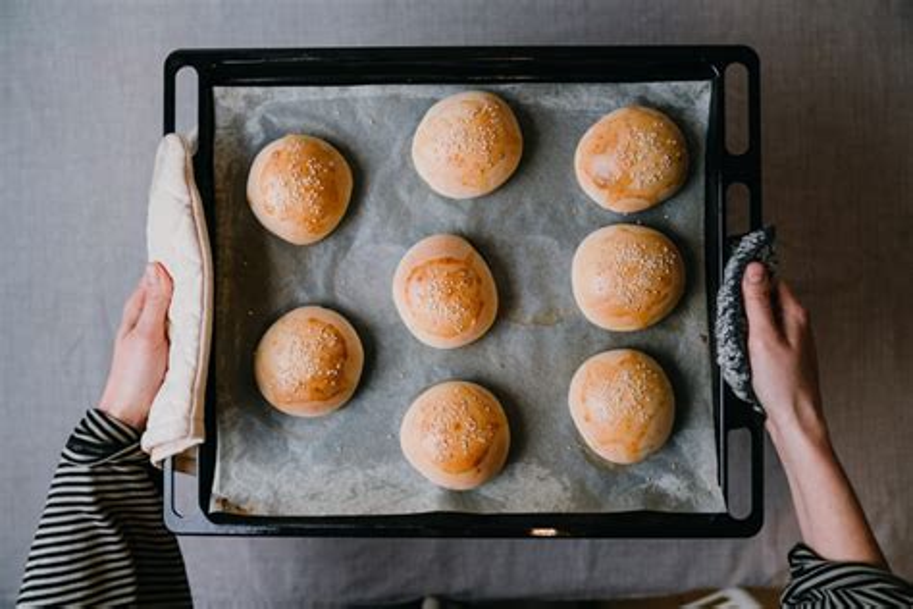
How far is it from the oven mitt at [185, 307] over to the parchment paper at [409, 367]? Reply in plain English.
The distance from the oven mitt at [185, 307] to the parchment paper at [409, 367] is 18.0 cm.

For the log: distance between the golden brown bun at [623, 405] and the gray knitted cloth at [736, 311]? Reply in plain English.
Measured in 3D, the distance from the golden brown bun at [623, 405] to the gray knitted cloth at [736, 311] is 11.1 cm.

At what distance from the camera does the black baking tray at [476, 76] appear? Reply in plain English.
The black baking tray at [476, 76] sits 108.3 cm from the camera.

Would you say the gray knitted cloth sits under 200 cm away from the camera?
yes

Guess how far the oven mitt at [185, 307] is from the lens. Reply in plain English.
Along the camera's viewing axis, the oven mitt at [185, 307] is 104.1 cm out.

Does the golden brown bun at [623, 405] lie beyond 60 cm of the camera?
yes

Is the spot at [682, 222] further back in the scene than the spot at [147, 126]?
no

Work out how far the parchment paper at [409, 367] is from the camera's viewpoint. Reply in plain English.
The parchment paper at [409, 367] is at a depth of 109.1 cm.

